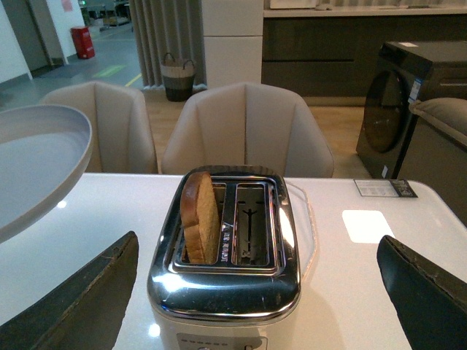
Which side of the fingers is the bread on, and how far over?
4.6 cm to the left.
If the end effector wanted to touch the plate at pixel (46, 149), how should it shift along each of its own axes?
22.1 cm to the left, 6.5 cm down, 22.3 cm forward.
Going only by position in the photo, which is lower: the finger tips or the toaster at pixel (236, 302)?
The toaster at pixel (236, 302).
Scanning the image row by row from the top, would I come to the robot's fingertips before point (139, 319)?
Yes.
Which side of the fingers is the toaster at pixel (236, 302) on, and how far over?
0.6 cm to the left.
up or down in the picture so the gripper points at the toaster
Down.
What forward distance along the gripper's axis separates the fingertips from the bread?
18.1 cm.
